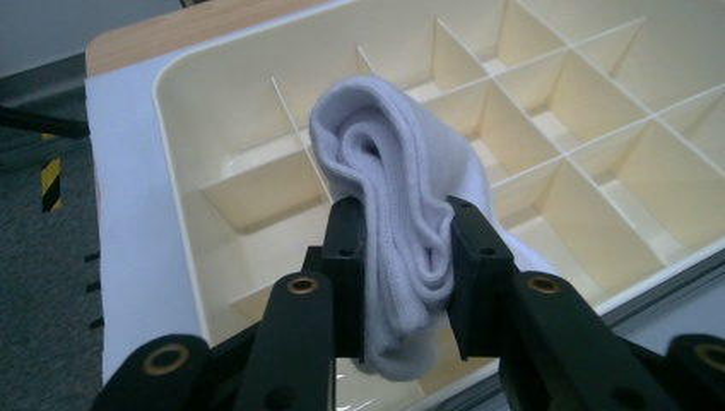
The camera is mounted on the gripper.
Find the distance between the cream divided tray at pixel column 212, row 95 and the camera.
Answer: 215 mm
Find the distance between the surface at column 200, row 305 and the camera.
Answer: 125 mm
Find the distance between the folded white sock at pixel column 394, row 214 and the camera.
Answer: 91 mm
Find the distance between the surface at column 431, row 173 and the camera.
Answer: 94 mm
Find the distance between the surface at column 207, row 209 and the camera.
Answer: 184 mm
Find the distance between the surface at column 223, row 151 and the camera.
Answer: 244 mm
